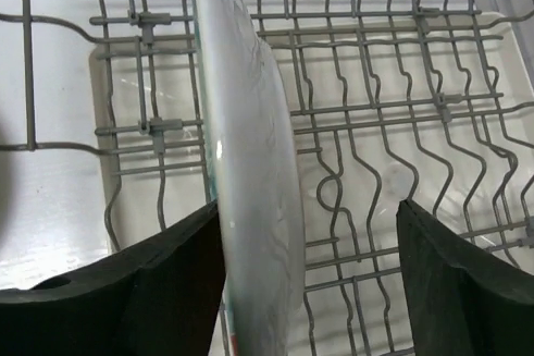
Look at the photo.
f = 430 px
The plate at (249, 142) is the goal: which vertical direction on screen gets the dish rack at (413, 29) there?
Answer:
down
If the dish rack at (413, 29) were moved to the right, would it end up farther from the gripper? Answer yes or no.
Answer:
yes
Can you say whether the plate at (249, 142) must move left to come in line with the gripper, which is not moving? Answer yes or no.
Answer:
no
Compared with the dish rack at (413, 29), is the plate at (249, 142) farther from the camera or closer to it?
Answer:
closer
